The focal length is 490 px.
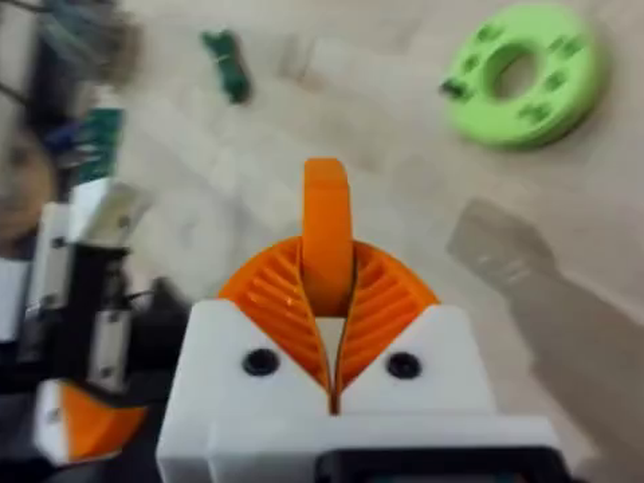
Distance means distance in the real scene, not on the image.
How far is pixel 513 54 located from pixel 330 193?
185 mm

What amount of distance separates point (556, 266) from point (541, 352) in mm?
48

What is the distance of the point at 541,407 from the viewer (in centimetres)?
26.5

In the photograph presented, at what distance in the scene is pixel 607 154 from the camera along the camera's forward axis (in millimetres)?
264

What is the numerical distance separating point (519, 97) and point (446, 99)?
54 mm

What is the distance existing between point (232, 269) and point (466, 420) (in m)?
0.384

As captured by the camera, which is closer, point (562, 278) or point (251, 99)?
point (562, 278)

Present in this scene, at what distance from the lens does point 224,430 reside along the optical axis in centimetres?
11.8

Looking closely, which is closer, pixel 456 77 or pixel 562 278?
pixel 562 278

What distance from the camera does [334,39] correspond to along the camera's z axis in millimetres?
420

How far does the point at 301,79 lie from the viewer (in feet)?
1.448

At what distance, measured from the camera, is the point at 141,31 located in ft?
2.250

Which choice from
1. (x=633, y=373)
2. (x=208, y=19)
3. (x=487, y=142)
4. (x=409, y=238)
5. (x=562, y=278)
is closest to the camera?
(x=633, y=373)

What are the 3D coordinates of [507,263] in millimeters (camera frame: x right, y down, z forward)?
(110, 13, 290)

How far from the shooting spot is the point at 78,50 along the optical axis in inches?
30.49

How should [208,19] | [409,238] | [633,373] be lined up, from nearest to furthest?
[633,373] < [409,238] < [208,19]

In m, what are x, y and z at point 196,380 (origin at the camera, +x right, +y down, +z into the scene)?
(-0.034, 0.038, 0.134)

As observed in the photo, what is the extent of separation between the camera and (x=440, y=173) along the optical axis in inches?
13.03

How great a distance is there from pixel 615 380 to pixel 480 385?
6.03 inches

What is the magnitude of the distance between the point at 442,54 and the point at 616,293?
19.8 centimetres

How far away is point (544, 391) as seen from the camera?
265 mm

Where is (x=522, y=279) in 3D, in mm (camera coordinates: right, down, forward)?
(115, 22, 283)
